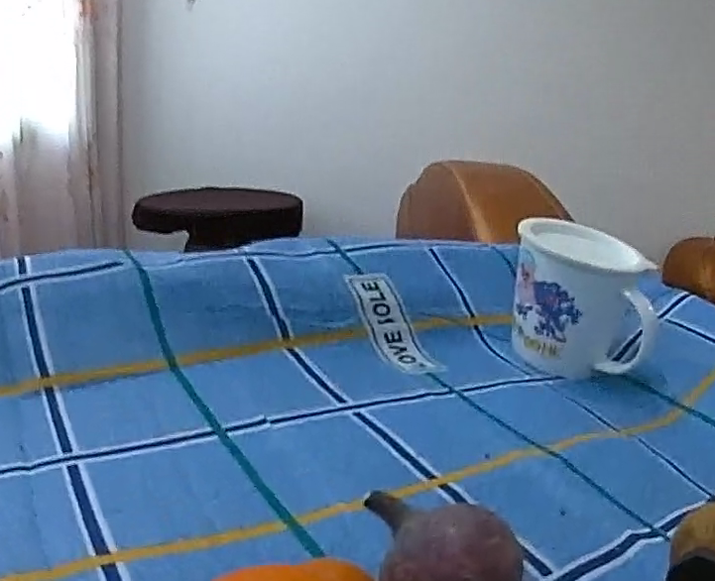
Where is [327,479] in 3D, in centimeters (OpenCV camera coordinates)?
(-1.3, 8.6, 26.8)

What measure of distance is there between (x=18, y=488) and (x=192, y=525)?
8.8 centimetres

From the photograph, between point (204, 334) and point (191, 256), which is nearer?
point (204, 334)

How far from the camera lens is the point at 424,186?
1.83 metres

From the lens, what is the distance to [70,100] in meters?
1.94

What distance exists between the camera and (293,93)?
243.1 cm

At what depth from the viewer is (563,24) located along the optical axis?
7.656ft

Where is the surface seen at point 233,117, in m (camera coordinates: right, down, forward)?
(-0.484, -0.744, 2.444)

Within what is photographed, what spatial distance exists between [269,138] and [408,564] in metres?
2.44

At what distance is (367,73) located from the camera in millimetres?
2412

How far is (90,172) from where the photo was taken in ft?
7.03

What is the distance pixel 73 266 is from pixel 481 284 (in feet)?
1.02

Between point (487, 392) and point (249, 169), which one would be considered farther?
point (249, 169)

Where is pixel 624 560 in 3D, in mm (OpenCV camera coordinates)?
(120, 107, 226)

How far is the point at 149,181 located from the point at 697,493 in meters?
2.50

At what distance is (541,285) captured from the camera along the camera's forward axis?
16.35 inches

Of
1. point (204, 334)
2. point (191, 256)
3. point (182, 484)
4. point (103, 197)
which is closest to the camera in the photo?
point (182, 484)

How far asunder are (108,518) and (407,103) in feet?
7.91

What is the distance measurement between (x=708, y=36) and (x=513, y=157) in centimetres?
120.9

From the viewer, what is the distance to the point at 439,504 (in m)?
0.26

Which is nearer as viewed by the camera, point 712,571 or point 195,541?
point 712,571

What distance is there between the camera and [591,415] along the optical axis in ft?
1.21

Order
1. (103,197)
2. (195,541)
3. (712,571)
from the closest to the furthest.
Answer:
(712,571), (195,541), (103,197)
